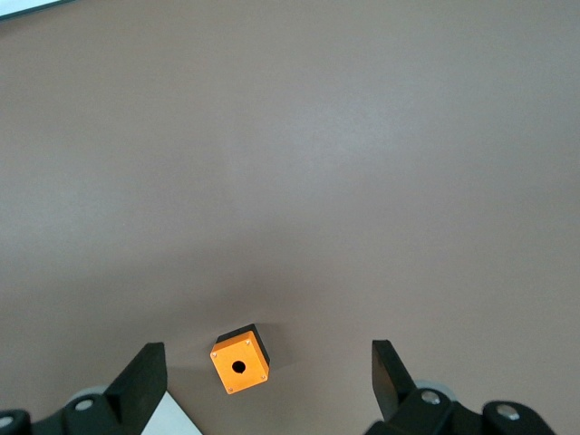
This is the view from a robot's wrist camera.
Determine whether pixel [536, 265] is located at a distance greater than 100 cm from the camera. No
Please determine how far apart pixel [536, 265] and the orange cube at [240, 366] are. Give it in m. 0.539 m
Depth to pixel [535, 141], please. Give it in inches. 23.0 in
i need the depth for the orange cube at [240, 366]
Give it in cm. 57.8 cm
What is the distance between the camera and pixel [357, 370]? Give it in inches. 25.0 in
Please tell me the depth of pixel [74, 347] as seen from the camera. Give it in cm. 63.5 cm
